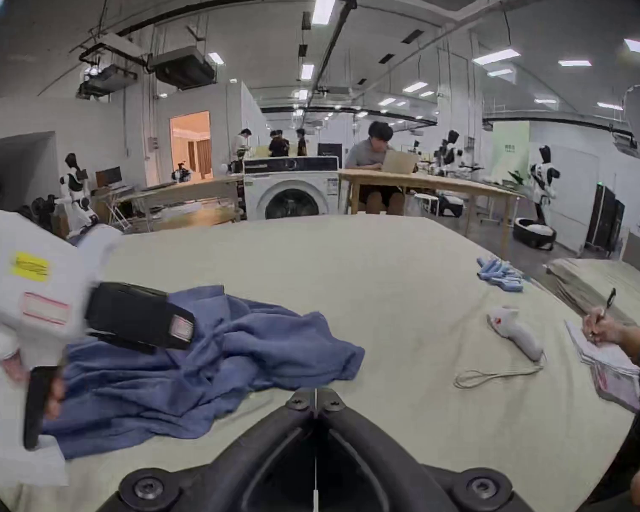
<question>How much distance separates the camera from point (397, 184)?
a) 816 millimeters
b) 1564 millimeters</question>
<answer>b) 1564 millimeters</answer>
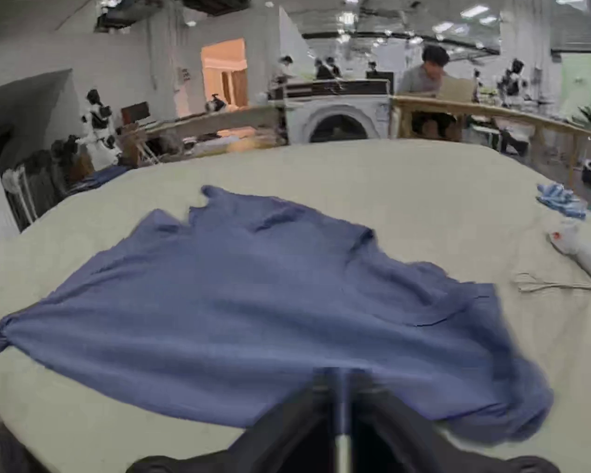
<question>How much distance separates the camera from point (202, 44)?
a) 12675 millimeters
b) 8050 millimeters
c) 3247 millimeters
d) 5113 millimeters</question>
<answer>d) 5113 millimeters</answer>
